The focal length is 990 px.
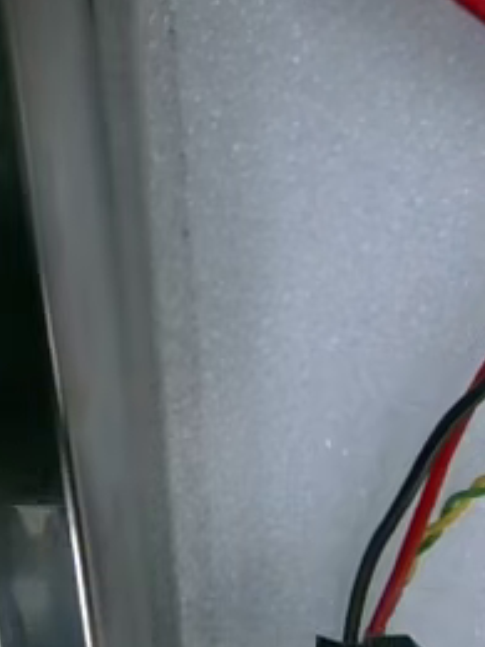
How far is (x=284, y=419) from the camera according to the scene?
0.127 metres

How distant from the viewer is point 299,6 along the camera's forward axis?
4.02 inches

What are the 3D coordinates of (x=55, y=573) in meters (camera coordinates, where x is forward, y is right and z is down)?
(0.102, -0.019, 0.025)

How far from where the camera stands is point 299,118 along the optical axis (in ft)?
0.355

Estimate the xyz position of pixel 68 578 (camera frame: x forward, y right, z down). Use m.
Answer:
(0.102, -0.018, 0.026)

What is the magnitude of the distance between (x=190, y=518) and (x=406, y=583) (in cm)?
3.1

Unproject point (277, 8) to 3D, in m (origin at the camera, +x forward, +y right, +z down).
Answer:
(0.102, 0.004, -0.033)

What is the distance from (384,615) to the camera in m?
0.143

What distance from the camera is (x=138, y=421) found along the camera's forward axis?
12.1cm

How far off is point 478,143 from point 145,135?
3.7 centimetres

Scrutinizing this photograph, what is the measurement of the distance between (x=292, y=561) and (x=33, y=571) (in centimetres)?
4.6

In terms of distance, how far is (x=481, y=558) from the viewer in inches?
5.51

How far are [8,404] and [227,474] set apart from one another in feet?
0.148

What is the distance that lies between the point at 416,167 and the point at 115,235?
34mm

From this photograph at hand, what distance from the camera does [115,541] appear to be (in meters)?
0.114

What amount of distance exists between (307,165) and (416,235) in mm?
16

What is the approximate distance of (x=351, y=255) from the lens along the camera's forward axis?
0.384 ft

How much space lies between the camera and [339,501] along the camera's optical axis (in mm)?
134

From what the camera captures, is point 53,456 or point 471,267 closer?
point 53,456
